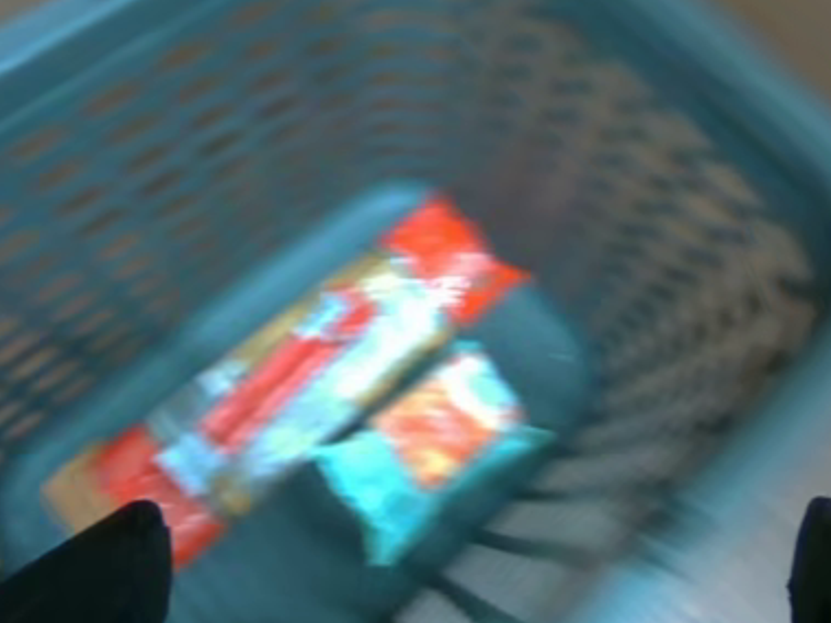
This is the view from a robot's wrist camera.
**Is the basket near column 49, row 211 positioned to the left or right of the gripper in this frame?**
Left.

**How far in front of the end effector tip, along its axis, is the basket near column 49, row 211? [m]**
0.251 m.

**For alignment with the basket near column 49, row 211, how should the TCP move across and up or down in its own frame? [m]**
Left by 0.198 m, then down by 0.044 m.

